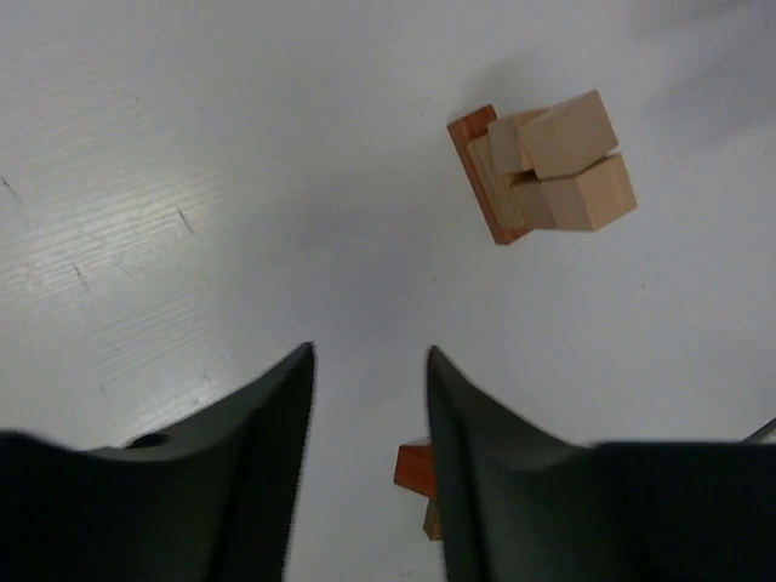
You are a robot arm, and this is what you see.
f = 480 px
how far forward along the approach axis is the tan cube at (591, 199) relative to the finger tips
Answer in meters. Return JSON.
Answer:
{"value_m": 0.102}
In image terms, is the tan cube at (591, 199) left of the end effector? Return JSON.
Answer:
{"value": false}
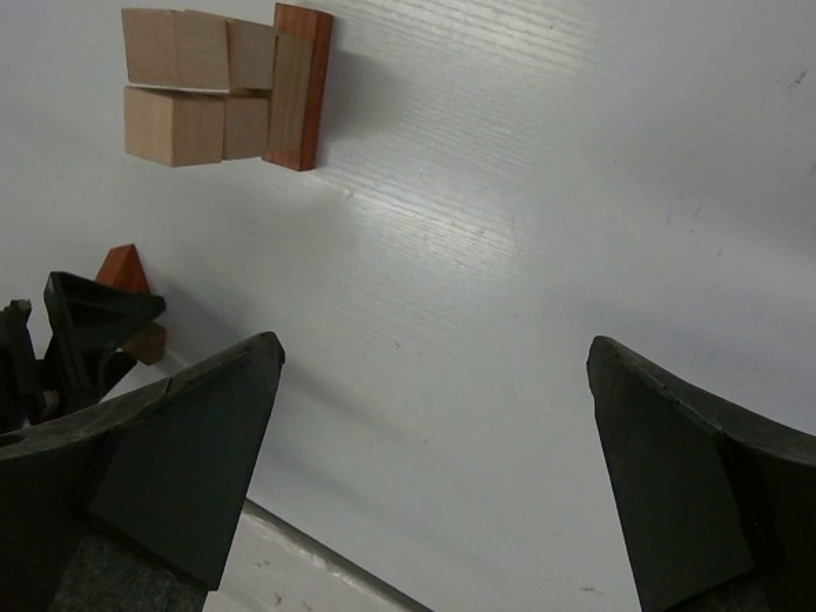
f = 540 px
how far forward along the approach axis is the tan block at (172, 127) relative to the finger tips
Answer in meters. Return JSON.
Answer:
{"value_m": 0.115}
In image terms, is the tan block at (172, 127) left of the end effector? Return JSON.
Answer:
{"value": true}
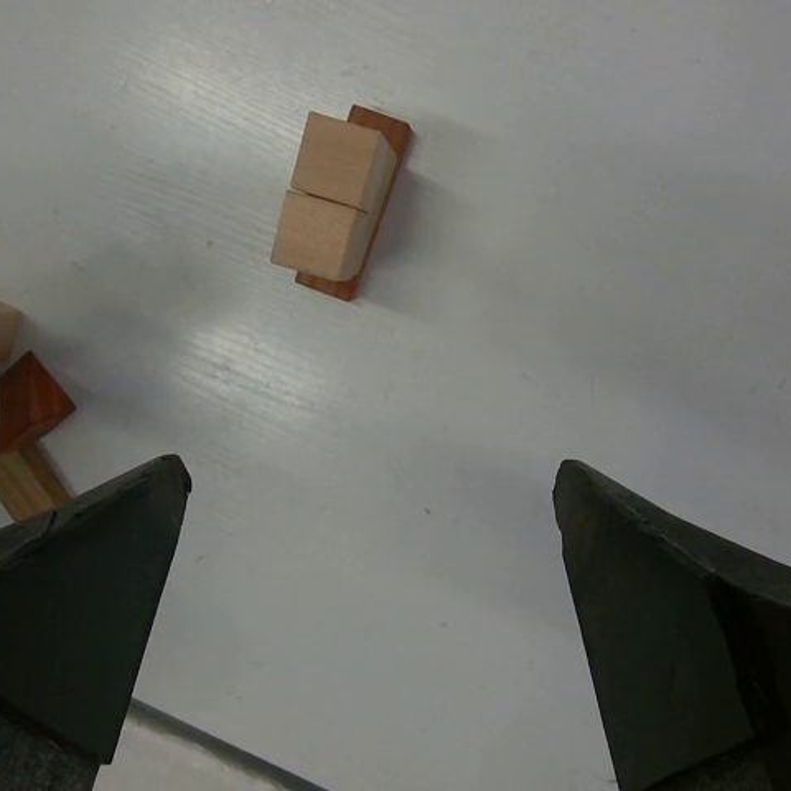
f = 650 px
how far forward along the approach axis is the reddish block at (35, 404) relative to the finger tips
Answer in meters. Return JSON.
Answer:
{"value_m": 0.134}
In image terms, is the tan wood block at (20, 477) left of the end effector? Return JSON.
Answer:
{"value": true}
